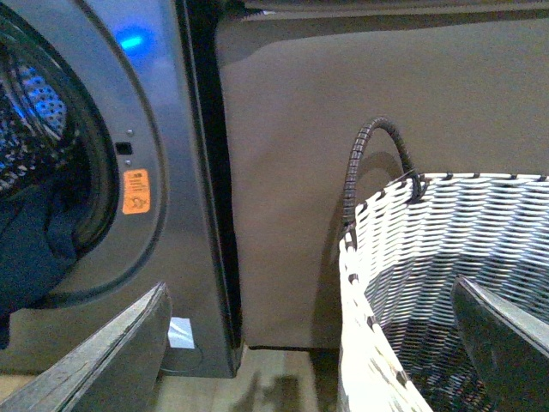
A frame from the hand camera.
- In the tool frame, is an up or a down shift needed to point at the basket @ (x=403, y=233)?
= down
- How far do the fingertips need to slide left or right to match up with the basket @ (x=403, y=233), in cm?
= 12.5 to the right
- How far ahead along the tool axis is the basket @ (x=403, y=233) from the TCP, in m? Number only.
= 0.219
